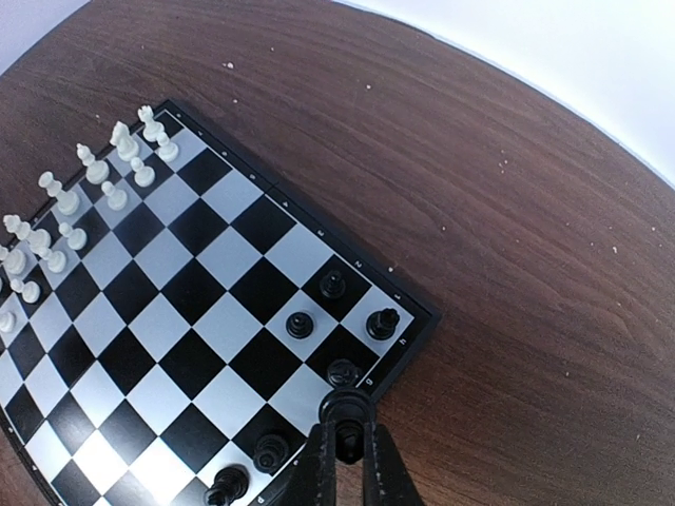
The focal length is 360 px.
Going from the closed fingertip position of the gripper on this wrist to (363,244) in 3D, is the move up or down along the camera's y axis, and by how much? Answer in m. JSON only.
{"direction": "up", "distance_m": 0.059}

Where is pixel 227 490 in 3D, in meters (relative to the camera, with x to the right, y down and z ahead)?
(-0.058, 0.120, 0.145)

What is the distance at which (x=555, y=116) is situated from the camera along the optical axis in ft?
1.085

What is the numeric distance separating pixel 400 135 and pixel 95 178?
0.821 ft

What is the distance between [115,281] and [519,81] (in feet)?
1.445

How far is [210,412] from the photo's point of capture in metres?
0.181

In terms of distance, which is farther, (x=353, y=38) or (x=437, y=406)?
(x=353, y=38)

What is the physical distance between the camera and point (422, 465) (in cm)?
19.4

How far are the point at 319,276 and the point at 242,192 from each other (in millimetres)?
80

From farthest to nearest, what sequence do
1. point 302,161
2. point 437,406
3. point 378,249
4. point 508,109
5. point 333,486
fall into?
point 508,109 → point 302,161 → point 378,249 → point 437,406 → point 333,486

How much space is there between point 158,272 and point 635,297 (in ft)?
1.297

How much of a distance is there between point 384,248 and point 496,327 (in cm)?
9.8

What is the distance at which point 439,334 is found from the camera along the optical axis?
0.228 meters

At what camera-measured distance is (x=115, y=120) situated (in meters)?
0.275

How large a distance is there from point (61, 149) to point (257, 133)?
0.199 metres

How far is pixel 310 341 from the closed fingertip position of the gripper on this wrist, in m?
0.113

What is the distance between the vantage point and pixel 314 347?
0.664 ft

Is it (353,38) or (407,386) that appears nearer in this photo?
(407,386)

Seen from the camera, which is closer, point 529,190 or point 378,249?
point 378,249

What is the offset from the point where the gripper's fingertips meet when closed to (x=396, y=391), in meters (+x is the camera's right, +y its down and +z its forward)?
(0.032, 0.034, 0.120)

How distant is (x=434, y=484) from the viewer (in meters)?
0.189

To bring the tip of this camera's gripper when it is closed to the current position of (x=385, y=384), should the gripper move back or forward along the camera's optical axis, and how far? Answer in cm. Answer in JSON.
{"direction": "forward", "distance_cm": 10.5}

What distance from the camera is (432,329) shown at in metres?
0.213

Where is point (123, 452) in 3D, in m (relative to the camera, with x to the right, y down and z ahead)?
(-0.132, 0.122, 0.163)

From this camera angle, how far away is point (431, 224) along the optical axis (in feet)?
0.853

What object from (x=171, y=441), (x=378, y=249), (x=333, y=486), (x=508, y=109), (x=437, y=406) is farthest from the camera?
(x=508, y=109)

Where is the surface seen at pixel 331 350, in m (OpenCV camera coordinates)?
(-0.006, 0.058, 0.203)
